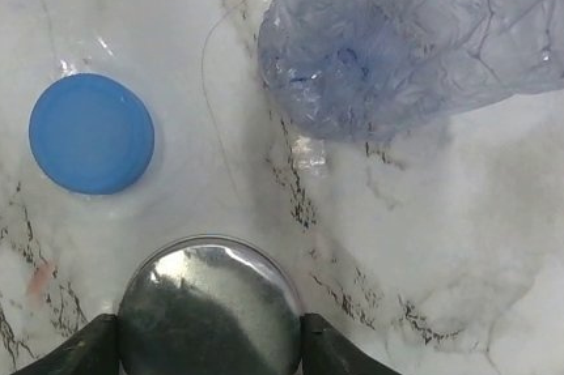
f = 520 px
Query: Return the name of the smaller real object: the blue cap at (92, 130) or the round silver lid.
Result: blue cap
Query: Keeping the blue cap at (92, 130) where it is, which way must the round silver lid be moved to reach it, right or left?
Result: left
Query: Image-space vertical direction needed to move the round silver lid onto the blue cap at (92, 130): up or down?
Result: up
